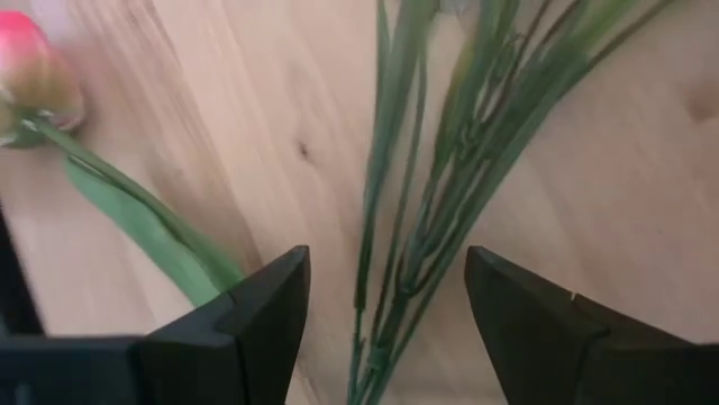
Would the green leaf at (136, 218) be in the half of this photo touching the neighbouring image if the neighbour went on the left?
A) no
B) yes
B)

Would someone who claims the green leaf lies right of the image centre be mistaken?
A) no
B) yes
B)

